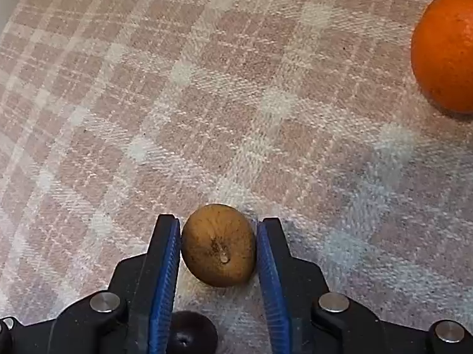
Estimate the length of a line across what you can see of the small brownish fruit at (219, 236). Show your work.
Actual size ≈ 2.8 cm
Edges: (219, 203), (219, 287)
Size in pixels = 287 − 203 = 84 px
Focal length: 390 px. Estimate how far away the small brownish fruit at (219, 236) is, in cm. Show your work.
Distance from the camera = focal length × actual size / size in pixels = 390 × 2.8 / 84 = 13.0 cm
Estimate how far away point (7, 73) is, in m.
0.262
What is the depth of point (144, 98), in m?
0.180
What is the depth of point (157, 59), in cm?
18.2
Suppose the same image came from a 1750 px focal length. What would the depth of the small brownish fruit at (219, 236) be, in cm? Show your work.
Distance from the camera = focal length × actual size / size in pixels = 1750 × 2.8 / 84 = 58.3 cm
